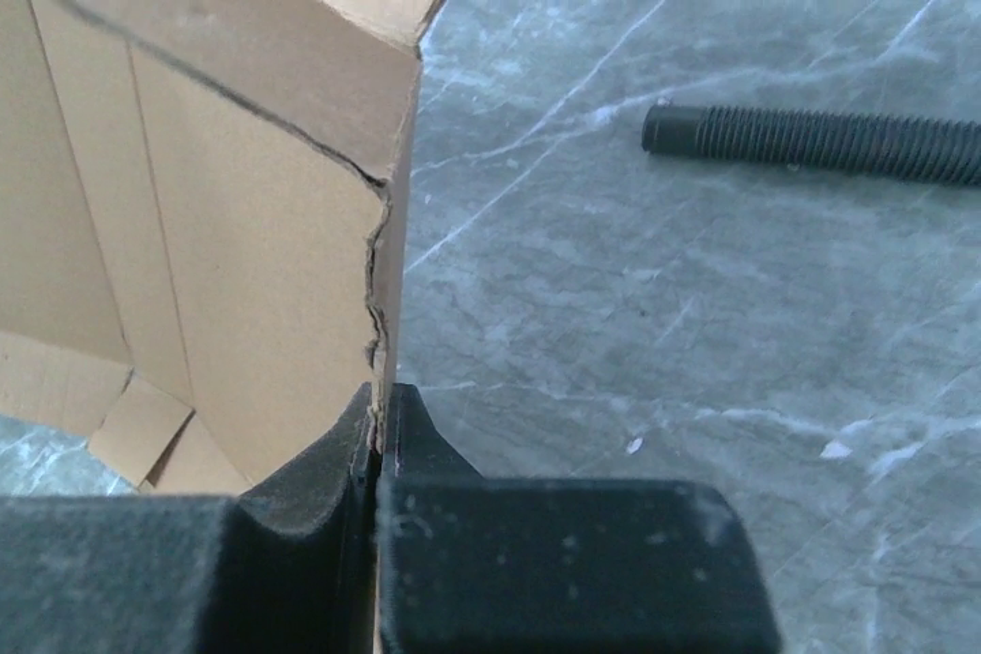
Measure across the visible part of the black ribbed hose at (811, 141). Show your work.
Actual span: about 2.5 cm
Endpoints: (810, 167), (814, 111)
Span in the image = sqrt((814 - 810)^2 + (167 - 111)^2) = 56 px
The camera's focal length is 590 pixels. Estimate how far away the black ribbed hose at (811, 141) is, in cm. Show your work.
Distance from the camera = focal length * actual span / span in the image = 590 * 2.5 / 56 = 26.3 cm
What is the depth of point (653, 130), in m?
0.30
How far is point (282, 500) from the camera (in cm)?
7.5
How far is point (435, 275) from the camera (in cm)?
34.0
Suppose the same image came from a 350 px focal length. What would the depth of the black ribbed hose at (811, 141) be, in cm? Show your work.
Distance from the camera = focal length * actual span / span in the image = 350 * 2.5 / 56 = 15.6 cm
